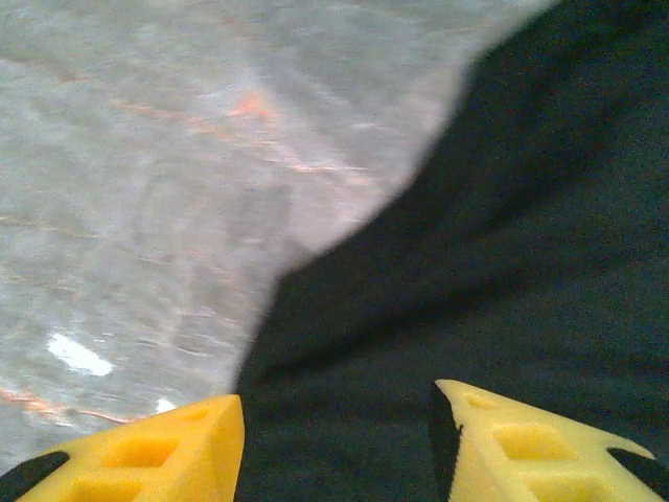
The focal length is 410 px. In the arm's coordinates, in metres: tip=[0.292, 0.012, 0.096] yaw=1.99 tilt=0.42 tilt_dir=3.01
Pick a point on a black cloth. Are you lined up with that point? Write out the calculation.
Black cloth: at (509, 277)
Where the gripper would land: (291, 314)
Gap right in the picture ~ 0.105 m
Gap up in the picture ~ 0.011 m
Picture right, in the arm's axes = (cos(yaw), sin(yaw)) = (cos(1.99), sin(1.99)) = (-0.407, 0.913)
Picture up, in the arm's axes = (-sin(yaw), cos(yaw)) = (-0.913, -0.407)
Move = gap right * picture right + gap up * picture up = 0.105 * (-0.407, 0.913) + 0.011 * (-0.913, -0.407) = (-0.053, 0.091) m
Goal = tip + move = (0.292, 0.012) + (-0.053, 0.091) = (0.239, 0.103) m
Length of the move = sqrt((-0.053)**2 + 0.091**2) = 0.105 m
Lined up (within 0.02 m)? 0.105 >= 0.02, so no
